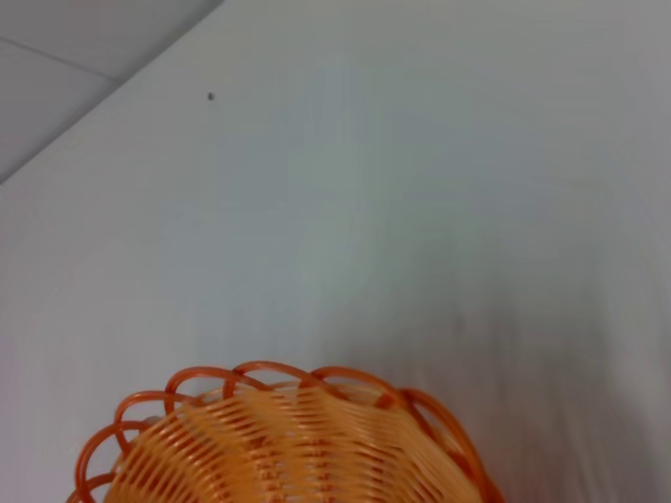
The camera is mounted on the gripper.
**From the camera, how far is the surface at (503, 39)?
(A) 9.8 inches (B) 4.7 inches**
(A) 9.8 inches

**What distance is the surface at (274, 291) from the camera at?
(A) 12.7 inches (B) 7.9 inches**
(A) 12.7 inches

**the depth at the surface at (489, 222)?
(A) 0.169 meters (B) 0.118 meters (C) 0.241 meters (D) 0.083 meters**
(C) 0.241 meters

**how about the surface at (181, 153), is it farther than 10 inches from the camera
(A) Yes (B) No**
(A) Yes

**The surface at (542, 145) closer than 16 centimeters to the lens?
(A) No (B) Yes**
(A) No

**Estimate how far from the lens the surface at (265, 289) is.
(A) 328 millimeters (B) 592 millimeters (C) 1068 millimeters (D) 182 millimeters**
(A) 328 millimeters

